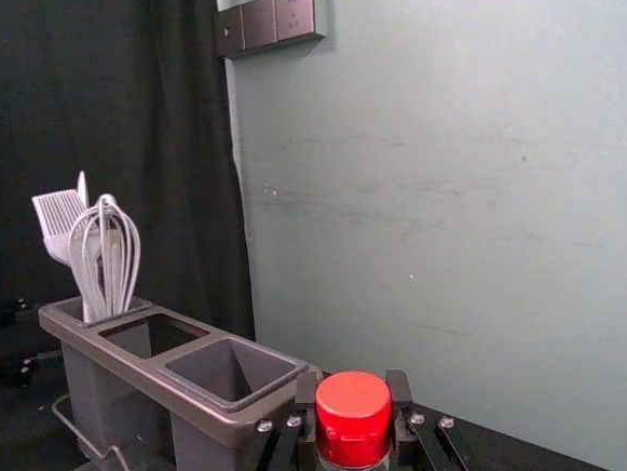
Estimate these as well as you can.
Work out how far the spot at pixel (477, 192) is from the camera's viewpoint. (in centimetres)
about 65.8 centimetres
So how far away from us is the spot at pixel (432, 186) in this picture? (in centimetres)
about 70.0 centimetres
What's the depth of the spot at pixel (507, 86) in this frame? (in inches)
about 23.6 inches
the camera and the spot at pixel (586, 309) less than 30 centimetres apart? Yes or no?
no
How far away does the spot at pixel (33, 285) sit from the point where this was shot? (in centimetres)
about 78.9 centimetres
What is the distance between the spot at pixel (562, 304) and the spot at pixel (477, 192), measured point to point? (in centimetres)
about 20.5 centimetres
